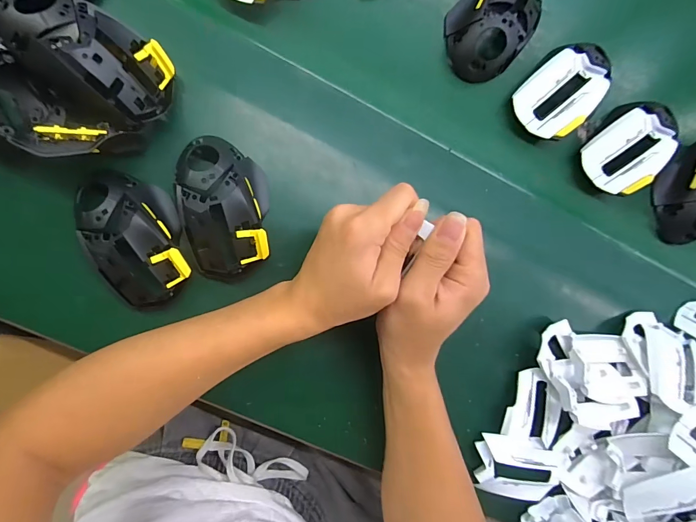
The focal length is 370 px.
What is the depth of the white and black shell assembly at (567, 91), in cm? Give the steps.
Endpoints: (603, 51), (526, 132)
Physical span ≈ 10.8 cm
Span in the image = sqrt((603 - 526)^2 + (132 - 51)^2) = 112 px
Depth = focal length * physical span / span in the image = 370 * 10.8 / 112 = 35.7 cm
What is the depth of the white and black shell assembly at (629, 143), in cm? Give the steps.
Endpoints: (664, 106), (596, 189)
Physical span ≈ 10.7 cm
Span in the image = sqrt((664 - 596)^2 + (189 - 106)^2) = 107 px
Depth = focal length * physical span / span in the image = 370 * 10.7 / 107 = 37.0 cm
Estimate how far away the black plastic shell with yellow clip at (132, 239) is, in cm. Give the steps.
Endpoints: (132, 177), (132, 306)
Physical span ≈ 10.3 cm
Span in the image = 306 - 177 = 129 px
Depth = focal length * physical span / span in the image = 370 * 10.3 / 129 = 29.5 cm
